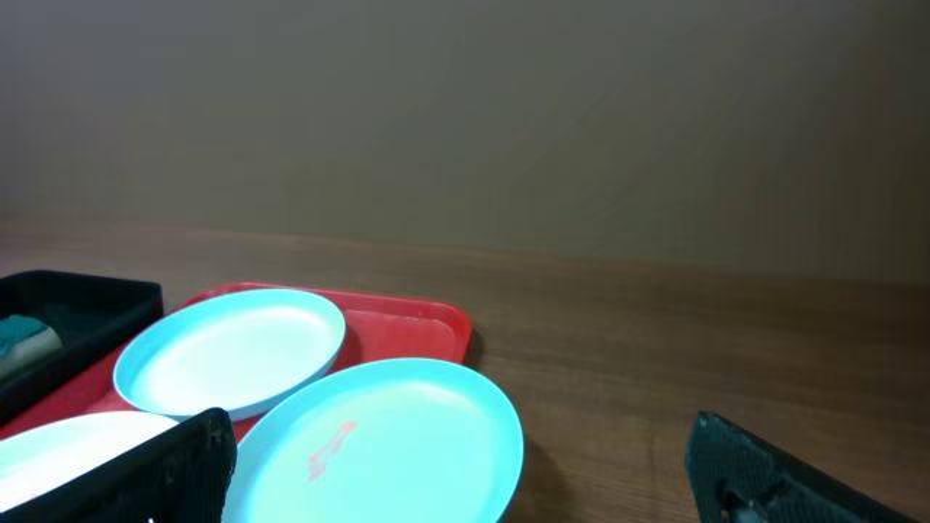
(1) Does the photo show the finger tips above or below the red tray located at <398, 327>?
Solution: below
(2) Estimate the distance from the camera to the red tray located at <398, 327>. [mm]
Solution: 463
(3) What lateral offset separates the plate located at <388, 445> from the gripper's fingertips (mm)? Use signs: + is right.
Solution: -50
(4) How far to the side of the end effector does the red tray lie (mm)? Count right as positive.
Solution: -63
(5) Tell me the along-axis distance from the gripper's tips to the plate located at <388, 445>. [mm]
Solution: 165
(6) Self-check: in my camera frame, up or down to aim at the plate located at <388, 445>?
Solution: down
